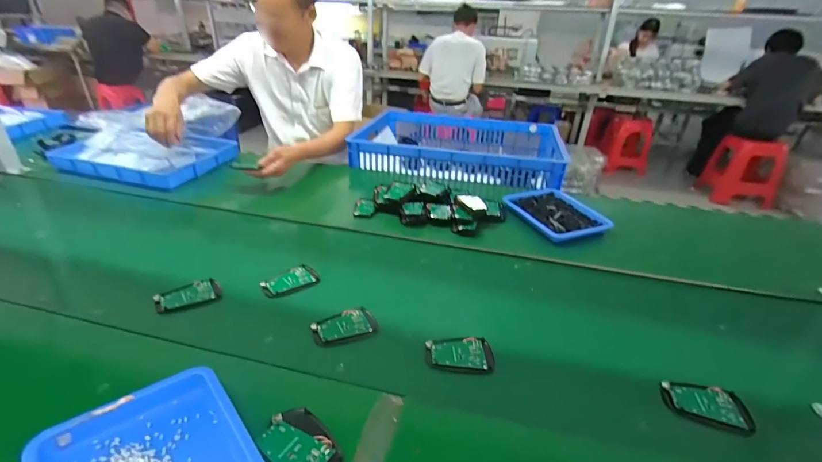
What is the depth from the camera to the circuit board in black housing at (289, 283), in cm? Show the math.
Opposite edges: (263, 291), (315, 272)
Physical size across the line of sight ~ 10.1 cm
Size in the image = sqrt((315 - 263)**2 + (291 - 272)**2) = 55 px
Focal length ~ 390 px
Depth = focal length * physical size / size in the image = 390 * 10.1 / 55 = 71.6 cm
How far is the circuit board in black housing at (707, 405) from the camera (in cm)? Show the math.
Opposite edges: (660, 391), (753, 419)
Physical size across the line of sight ~ 12.5 cm
Size in the image = sqrt((753 - 660)**2 + (419 - 391)**2) = 97 px
Depth = focal length * physical size / size in the image = 390 * 12.5 / 97 = 50.3 cm
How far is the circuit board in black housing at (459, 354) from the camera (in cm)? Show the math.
Opposite edges: (426, 354), (493, 354)
Physical size across the line of sight ~ 9.6 cm
Size in the image = 493 - 426 = 67 px
Depth = focal length * physical size / size in the image = 390 * 9.6 / 67 = 55.9 cm
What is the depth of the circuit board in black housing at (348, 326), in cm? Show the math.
Opposite edges: (313, 336), (374, 317)
Physical size across the line of sight ~ 9.9 cm
Size in the image = sqrt((374 - 313)**2 + (336 - 317)**2) = 64 px
Depth = focal length * physical size / size in the image = 390 * 9.9 / 64 = 60.3 cm
